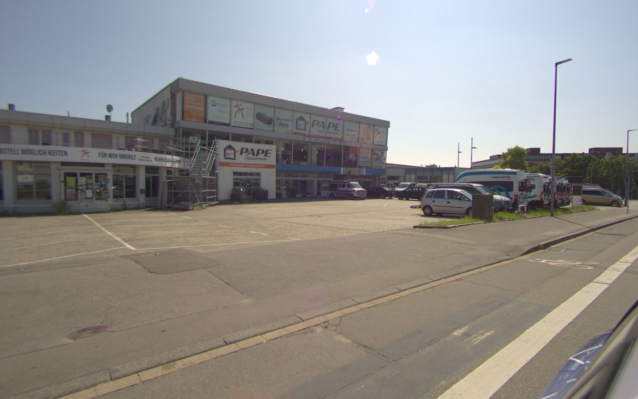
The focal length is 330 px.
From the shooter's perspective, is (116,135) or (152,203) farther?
(116,135)

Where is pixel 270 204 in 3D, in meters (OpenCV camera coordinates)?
(-4.50, 0.41, 30.62)

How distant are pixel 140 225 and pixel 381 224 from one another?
1081 cm

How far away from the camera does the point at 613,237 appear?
12.4 metres

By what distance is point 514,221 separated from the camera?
15716 mm

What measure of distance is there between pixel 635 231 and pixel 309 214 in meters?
15.8

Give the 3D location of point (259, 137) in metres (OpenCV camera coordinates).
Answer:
(-6.85, -6.84, 37.54)

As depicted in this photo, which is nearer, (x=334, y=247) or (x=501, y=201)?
(x=334, y=247)

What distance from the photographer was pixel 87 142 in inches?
1061

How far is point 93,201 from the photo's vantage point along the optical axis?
19599mm

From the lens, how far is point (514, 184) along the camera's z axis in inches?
835

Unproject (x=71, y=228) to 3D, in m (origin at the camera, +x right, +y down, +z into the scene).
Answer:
(-10.26, 1.16, 13.59)

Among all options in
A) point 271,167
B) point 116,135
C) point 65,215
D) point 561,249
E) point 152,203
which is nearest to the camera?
point 561,249

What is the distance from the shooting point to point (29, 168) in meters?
19.5

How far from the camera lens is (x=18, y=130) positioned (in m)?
24.1

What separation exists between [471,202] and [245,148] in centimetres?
2202

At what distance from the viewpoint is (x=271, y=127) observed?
118ft

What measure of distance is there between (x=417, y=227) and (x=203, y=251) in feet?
27.8

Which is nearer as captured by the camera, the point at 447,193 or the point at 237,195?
the point at 447,193

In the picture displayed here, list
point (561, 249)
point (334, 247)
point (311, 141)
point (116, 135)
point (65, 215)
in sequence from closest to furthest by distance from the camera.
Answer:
point (334, 247) < point (561, 249) < point (65, 215) < point (116, 135) < point (311, 141)

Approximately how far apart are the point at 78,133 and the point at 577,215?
37.1 m

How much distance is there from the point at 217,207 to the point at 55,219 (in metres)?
11.0

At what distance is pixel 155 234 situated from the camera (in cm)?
1220
